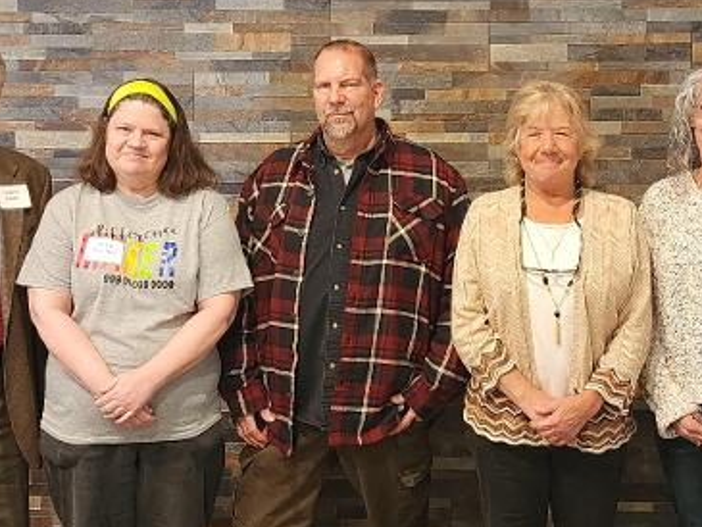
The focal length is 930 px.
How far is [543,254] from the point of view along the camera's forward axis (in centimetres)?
215

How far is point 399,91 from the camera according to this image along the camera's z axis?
9.55 feet

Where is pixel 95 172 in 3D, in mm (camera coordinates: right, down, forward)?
(-606, -216, 2298)

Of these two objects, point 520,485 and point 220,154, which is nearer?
point 520,485

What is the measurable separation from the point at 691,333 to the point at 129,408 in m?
1.30

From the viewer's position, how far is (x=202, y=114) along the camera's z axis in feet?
9.80

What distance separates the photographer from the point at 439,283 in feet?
7.80

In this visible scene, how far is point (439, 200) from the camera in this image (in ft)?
7.82

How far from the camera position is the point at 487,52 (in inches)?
113

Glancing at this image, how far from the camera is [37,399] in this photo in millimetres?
2438

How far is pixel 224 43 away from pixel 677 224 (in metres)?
1.53

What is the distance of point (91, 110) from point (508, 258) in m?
1.55

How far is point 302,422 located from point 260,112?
1.07m

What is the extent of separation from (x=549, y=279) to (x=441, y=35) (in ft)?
3.52

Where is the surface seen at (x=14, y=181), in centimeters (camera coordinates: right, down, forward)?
(-85, -21, 246)

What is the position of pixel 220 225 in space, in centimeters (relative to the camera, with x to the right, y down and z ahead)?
(-31, -9, 228)

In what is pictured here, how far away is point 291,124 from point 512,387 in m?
1.25

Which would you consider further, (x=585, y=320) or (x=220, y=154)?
(x=220, y=154)

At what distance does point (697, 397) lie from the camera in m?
2.09

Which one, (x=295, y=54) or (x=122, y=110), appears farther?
(x=295, y=54)

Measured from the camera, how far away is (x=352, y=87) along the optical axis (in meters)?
2.34
